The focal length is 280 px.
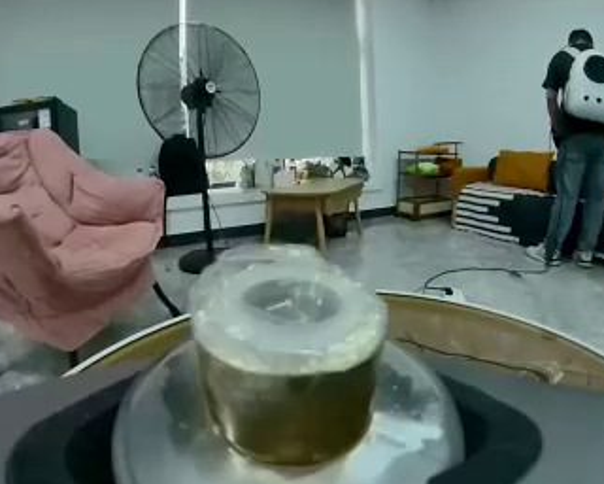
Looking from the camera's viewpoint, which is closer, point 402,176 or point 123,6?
point 123,6

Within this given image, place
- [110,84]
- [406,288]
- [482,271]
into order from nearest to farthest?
[406,288] < [482,271] < [110,84]

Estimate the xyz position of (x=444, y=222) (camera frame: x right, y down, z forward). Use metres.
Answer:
(1.454, -0.187, 2.765)

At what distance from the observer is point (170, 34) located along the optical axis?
4.011 feet

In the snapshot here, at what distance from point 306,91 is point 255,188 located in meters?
1.05

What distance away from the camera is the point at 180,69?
1.36 meters

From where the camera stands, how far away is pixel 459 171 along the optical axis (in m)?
2.49

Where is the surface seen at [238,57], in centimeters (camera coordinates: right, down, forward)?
(-37.2, -110.7, 149.1)

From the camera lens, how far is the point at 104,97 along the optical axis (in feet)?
5.78

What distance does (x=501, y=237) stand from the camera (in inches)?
84.68

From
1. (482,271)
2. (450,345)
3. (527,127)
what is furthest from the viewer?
(527,127)

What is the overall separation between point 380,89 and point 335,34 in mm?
720

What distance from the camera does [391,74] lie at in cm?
263.6

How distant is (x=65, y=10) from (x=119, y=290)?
95.28 inches

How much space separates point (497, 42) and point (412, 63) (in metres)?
0.95

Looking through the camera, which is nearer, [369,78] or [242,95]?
[242,95]

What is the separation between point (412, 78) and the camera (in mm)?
2762

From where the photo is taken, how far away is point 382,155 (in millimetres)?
2827

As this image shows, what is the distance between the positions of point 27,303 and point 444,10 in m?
4.30

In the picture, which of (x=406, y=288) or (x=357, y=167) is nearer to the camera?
(x=406, y=288)

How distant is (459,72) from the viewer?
273.0 cm

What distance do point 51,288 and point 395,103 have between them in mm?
3132

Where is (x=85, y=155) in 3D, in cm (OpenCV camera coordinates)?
(-167.6, -64.9, 181.5)
